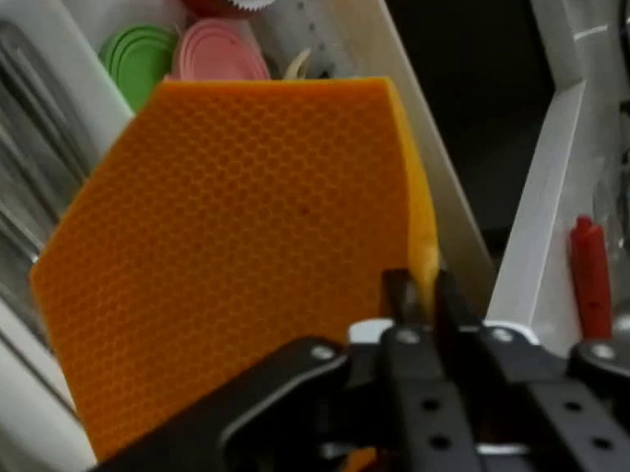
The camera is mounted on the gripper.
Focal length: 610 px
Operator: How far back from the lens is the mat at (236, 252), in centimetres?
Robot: The depth is 18.5 centimetres.
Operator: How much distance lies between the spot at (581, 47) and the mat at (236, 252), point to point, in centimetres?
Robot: Approximately 69.5 centimetres.
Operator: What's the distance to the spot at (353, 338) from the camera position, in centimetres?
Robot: It's 13.9 centimetres away.
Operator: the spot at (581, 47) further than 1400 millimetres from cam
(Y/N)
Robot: N
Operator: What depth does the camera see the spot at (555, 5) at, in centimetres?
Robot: Depth: 69.9 centimetres.
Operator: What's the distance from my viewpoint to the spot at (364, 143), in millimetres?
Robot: Somewhere near 179 millimetres.
